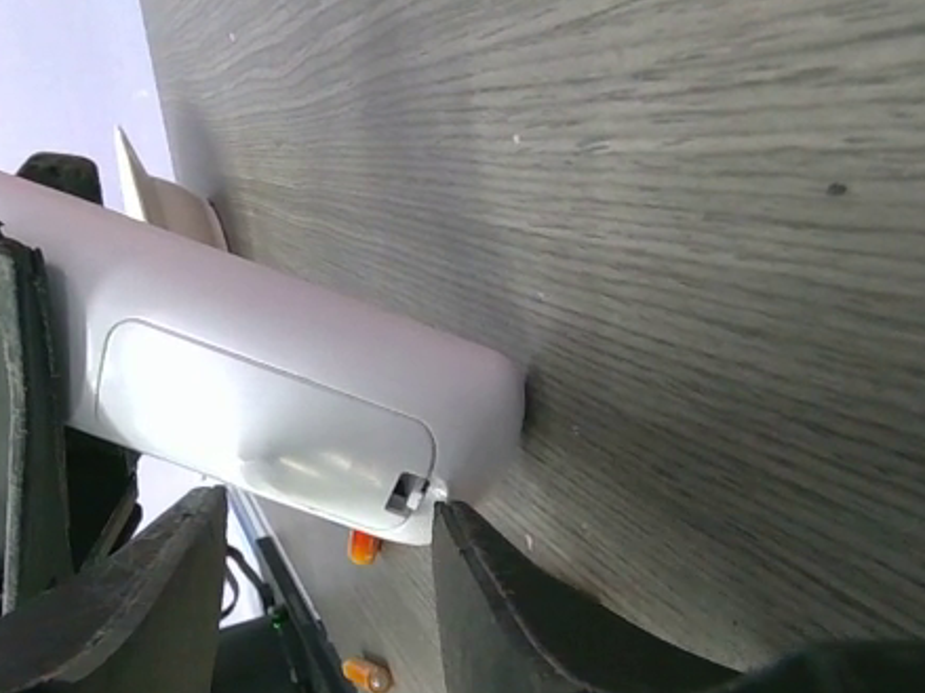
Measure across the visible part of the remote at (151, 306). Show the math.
Physical size ≈ 3.9 cm
Opposite edges: (103, 436), (178, 235)
Apparent size = √((178 − 103)² + (436 − 235)²) = 215 px
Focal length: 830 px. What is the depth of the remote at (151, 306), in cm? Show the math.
Depth = focal length × physical size / apparent size = 830 × 3.9 / 215 = 15.1 cm
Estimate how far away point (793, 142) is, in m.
0.083
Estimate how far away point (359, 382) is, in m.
0.139
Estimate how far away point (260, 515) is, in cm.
57.9
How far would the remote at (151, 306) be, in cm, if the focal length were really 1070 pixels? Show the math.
Depth = focal length × physical size / apparent size = 1070 × 3.9 / 215 = 19.4 cm
